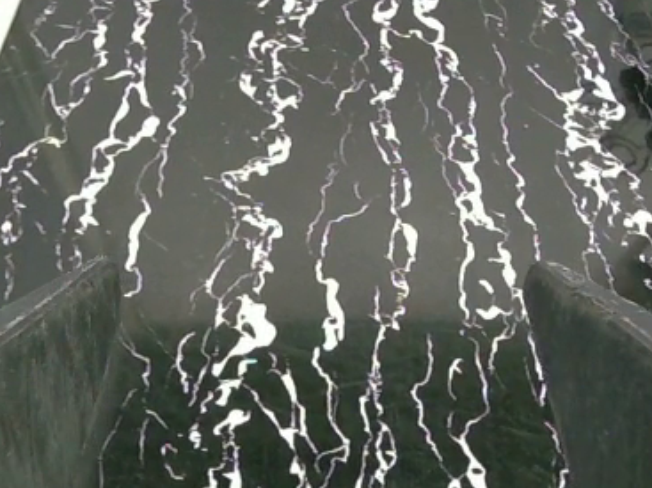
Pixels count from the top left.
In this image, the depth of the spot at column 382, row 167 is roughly 54.0 cm.
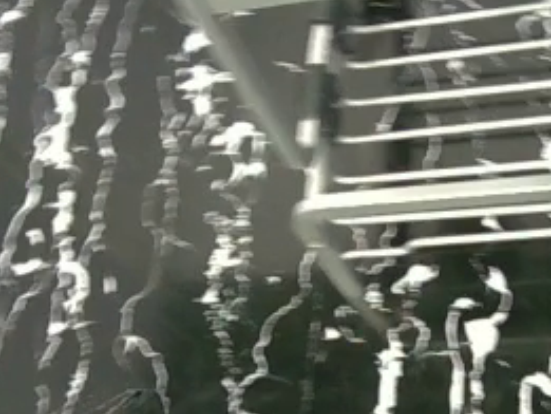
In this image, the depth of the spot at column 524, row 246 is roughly 41.2 cm.
